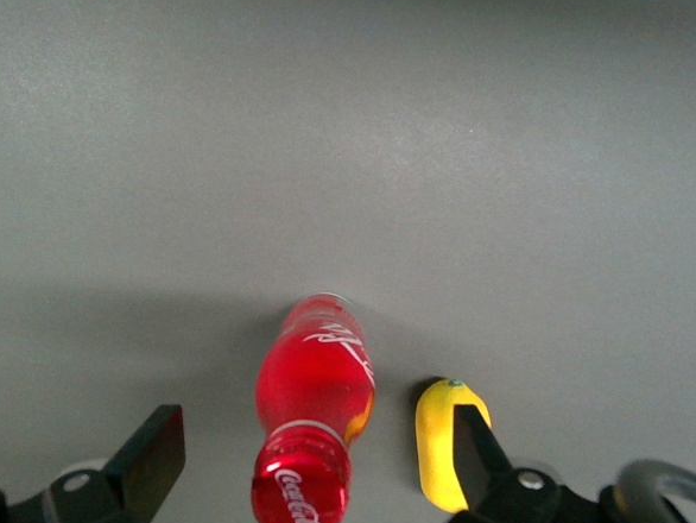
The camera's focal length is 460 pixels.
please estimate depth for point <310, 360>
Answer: About 172 mm.
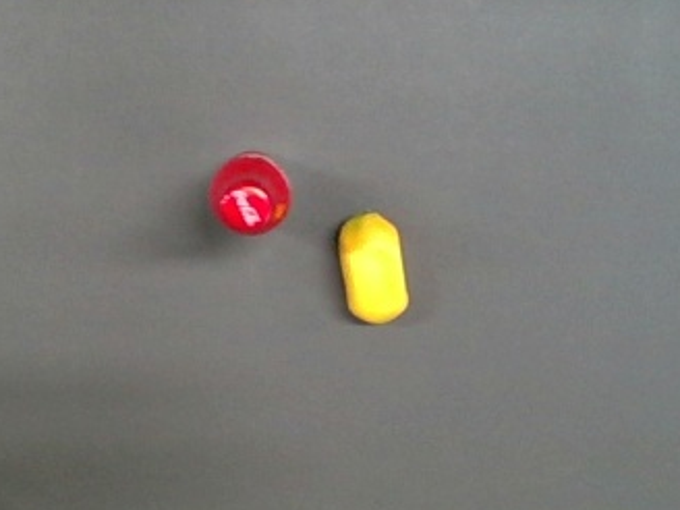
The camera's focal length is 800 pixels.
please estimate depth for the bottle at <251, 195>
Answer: About 430 mm.
